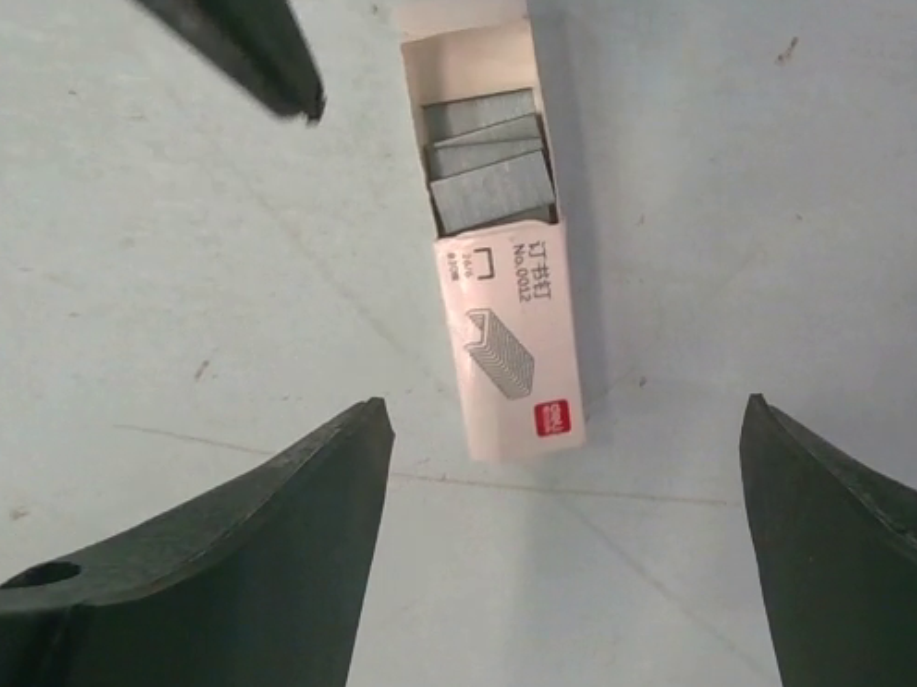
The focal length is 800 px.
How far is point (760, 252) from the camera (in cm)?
20.4
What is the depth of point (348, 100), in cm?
18.6
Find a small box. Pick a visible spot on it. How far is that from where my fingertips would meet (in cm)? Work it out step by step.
Where the fingertips would meet: at (562, 419), depth: about 14.9 cm
Small box: at (474, 80), depth: about 17.7 cm
Ahead = object depth - fingertip depth = 17.7 - 14.9 = 2.8 cm
Right of the fingertips: about -2.0 cm
Down from the fingertips: about -7.2 cm
Straight-line distance = sqrt(ahead^2 + right^2 + down^2) = sqrt(2.8^2 + (-2.0)^2 + (-7.2)^2) = 8.0 cm
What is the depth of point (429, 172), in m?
0.180
